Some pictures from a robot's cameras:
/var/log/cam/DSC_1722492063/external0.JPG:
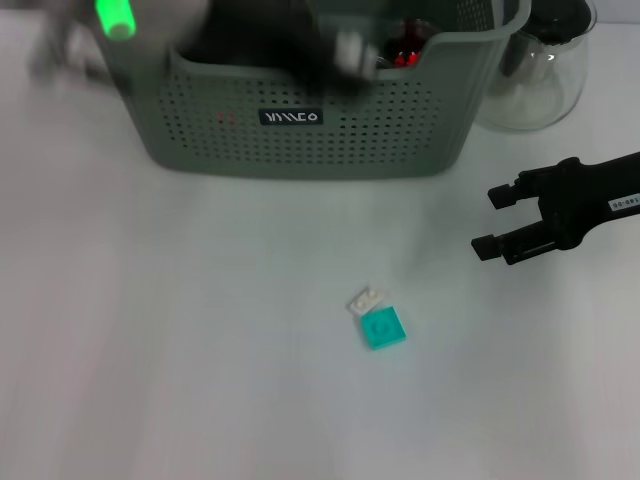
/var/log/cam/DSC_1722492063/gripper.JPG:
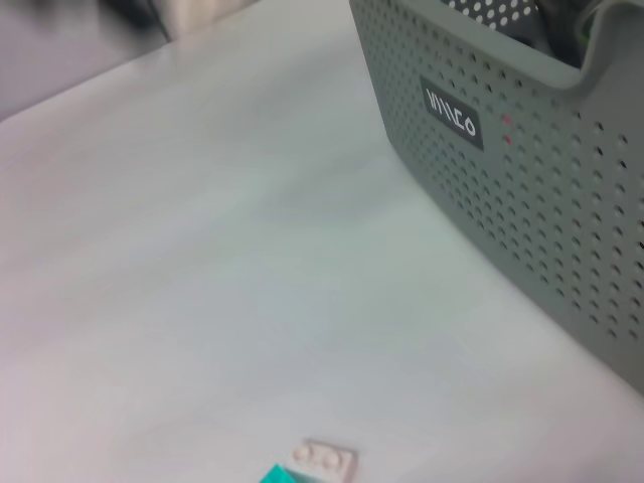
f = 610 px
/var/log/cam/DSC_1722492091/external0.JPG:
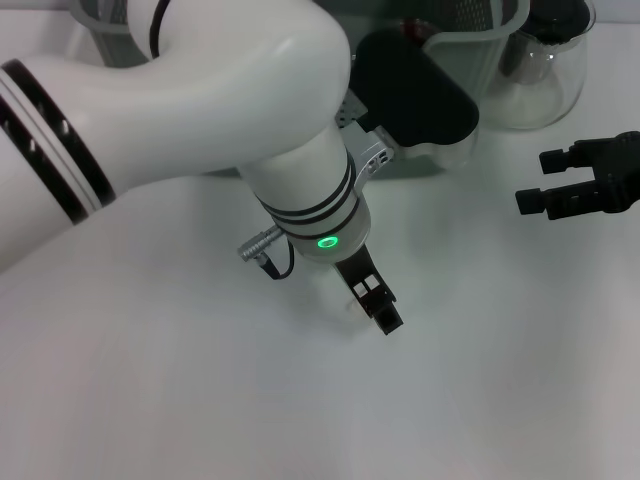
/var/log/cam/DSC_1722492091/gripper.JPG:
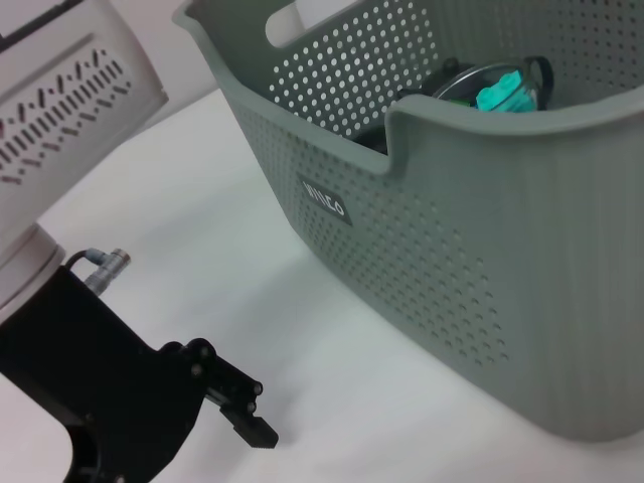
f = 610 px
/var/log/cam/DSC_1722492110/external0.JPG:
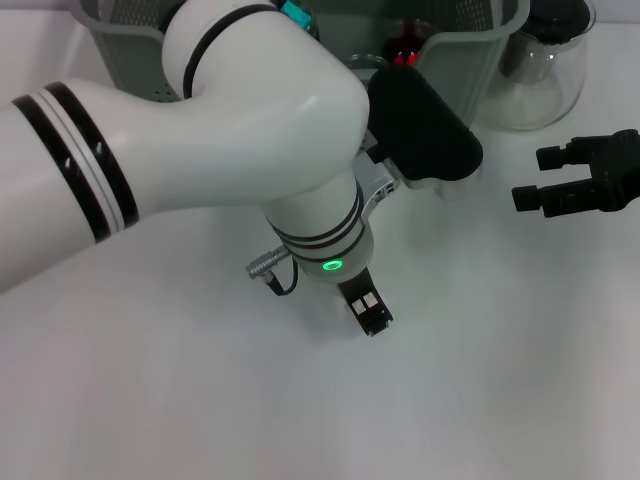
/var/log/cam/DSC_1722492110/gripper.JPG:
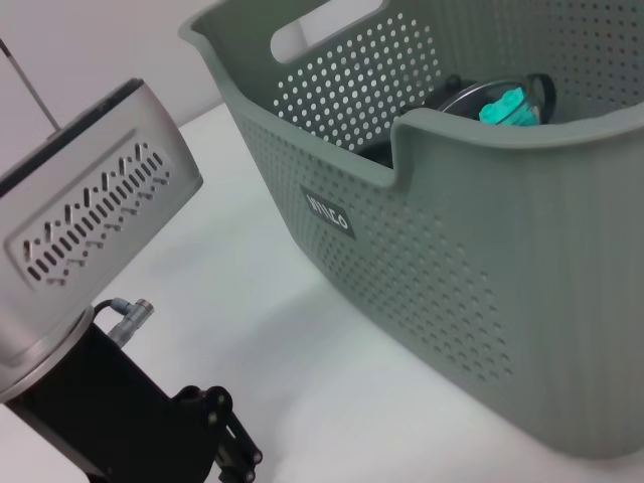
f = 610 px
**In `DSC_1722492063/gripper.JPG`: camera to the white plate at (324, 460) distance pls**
It's roughly 295 mm from the lens.

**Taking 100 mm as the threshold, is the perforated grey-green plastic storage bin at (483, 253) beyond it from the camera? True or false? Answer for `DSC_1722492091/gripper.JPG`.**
true

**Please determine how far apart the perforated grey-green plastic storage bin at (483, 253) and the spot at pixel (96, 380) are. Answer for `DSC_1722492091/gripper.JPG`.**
Estimated: 167 mm.

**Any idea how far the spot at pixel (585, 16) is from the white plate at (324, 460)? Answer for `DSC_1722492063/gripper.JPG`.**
Just about 291 mm.

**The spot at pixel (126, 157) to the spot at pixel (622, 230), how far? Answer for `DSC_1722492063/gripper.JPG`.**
Close to 474 mm.

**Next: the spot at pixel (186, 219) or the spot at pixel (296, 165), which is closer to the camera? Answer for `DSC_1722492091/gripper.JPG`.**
the spot at pixel (296, 165)

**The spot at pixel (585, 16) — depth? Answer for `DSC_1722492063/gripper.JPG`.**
363 mm or so.

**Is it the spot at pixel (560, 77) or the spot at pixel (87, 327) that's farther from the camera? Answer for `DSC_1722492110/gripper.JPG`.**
The spot at pixel (560, 77), it's more distant.

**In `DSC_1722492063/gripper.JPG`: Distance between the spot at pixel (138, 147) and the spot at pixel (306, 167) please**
Around 198 mm.

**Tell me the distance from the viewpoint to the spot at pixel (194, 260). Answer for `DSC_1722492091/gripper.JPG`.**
Somewhere near 540 mm.

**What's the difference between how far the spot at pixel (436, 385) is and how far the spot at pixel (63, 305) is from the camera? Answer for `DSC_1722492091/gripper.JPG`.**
The spot at pixel (436, 385) sits 107 mm further back.

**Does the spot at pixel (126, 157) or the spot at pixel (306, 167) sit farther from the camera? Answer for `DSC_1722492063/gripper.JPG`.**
The spot at pixel (126, 157).

